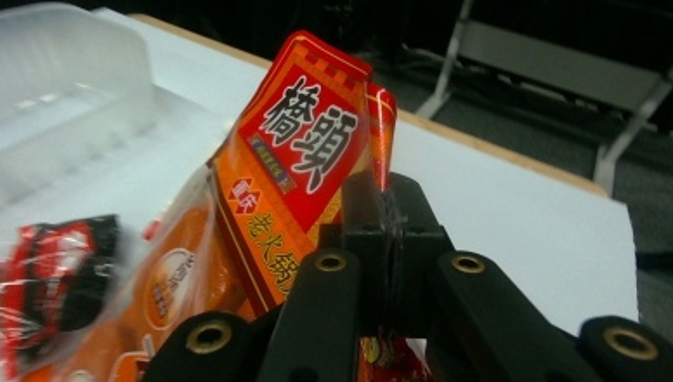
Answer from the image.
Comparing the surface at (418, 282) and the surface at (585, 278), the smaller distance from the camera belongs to the surface at (418, 282).
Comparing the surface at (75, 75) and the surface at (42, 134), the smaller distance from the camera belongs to the surface at (42, 134).
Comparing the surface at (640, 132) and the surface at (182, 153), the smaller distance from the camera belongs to the surface at (182, 153).
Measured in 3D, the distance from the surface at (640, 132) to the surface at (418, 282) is 228.0 centimeters.
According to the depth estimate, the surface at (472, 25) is 154.6 centimeters from the camera.
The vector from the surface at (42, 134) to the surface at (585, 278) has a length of 46.4 centimeters.
